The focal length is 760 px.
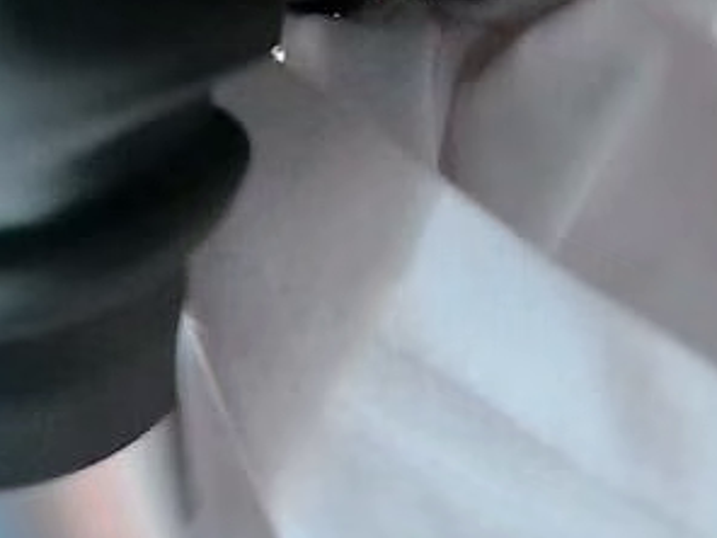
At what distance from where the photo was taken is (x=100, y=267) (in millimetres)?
74

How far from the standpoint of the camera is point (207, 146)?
0.080 m

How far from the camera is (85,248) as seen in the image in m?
0.073

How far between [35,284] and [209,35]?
0.027 meters

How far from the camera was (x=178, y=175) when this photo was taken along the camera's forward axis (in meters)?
0.077

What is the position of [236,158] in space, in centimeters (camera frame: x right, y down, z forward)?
(-1.2, -1.0, 7.7)

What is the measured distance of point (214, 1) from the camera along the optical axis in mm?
69

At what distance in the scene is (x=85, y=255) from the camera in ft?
0.238

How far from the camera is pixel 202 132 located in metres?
0.079

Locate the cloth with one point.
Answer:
(691, 430)

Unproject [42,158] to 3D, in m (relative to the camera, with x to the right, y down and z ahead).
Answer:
(-0.027, -0.009, 0.067)

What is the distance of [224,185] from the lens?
82 millimetres
